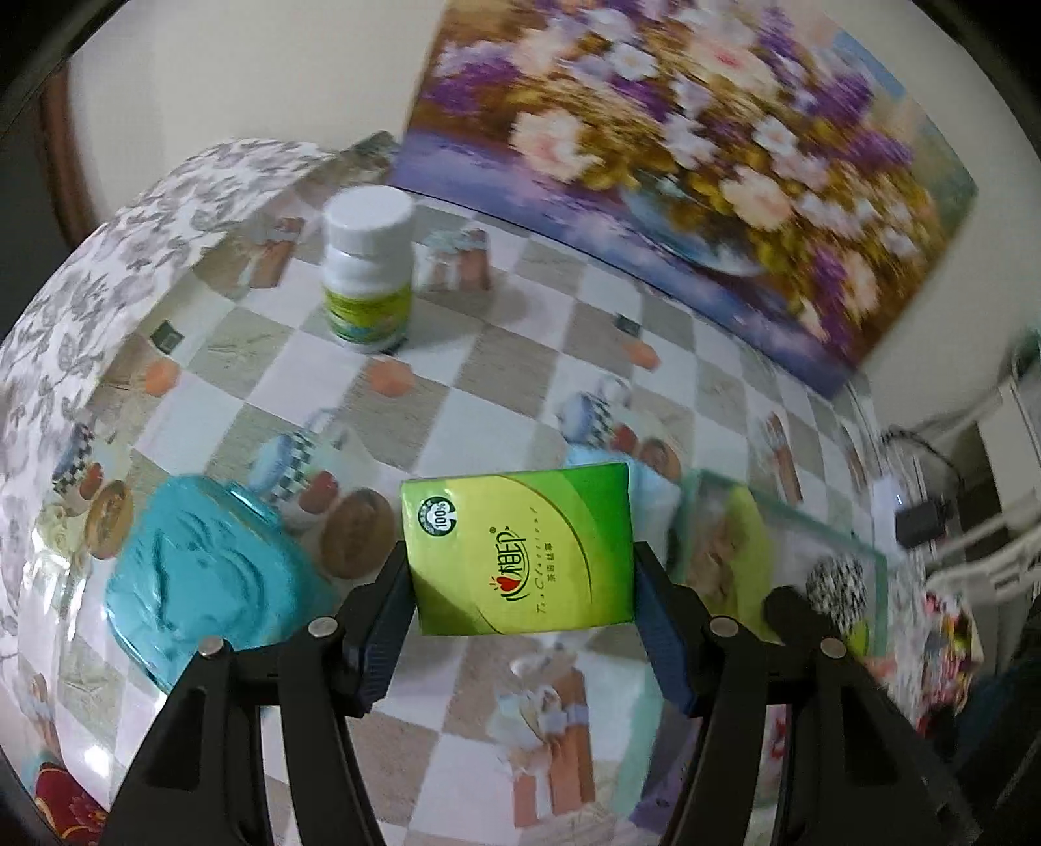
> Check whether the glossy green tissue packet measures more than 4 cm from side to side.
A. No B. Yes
B
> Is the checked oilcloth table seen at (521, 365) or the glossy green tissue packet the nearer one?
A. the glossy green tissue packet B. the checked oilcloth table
A
